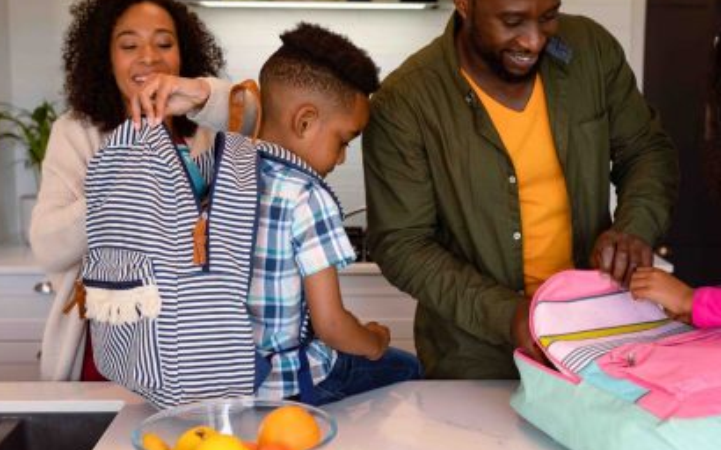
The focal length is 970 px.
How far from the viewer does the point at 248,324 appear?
118cm

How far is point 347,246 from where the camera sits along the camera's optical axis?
1.27 metres

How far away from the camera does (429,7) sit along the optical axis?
309 centimetres

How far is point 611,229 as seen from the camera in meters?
1.56

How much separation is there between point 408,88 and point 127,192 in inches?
23.0

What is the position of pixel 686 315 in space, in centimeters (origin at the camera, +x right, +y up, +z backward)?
(44, -12, -128)

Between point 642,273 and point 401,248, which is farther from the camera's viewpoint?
point 401,248

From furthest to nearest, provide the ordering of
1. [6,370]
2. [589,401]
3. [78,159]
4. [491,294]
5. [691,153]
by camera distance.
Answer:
[691,153], [6,370], [78,159], [491,294], [589,401]

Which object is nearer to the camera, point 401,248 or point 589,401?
point 589,401

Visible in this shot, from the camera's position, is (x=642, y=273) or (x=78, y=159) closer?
(x=642, y=273)

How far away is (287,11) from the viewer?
3.30 m

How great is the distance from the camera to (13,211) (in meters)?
3.43

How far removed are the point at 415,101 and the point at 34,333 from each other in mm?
1824

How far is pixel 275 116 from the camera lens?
4.39 ft

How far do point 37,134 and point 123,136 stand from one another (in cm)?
222

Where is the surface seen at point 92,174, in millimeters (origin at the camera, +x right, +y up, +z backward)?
(-327, 61, -1211)

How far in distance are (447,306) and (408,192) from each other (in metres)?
0.20

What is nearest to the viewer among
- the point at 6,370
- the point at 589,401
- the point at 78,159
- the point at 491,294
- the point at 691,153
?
the point at 589,401

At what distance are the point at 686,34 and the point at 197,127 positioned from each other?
416 centimetres

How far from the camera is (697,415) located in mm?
1020

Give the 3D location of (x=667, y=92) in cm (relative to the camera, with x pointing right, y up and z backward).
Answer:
(172, 75, -536)

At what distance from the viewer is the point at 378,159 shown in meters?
1.60

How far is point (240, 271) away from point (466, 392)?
453 millimetres
